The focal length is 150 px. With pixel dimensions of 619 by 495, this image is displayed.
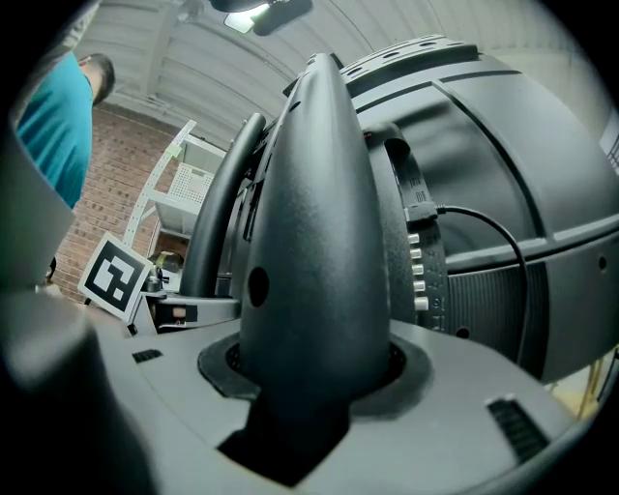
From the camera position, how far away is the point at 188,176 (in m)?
0.65

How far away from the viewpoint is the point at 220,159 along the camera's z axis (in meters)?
0.82

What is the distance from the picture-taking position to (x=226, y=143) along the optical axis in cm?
160.0

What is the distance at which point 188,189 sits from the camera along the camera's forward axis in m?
0.66

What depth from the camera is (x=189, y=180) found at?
0.66m
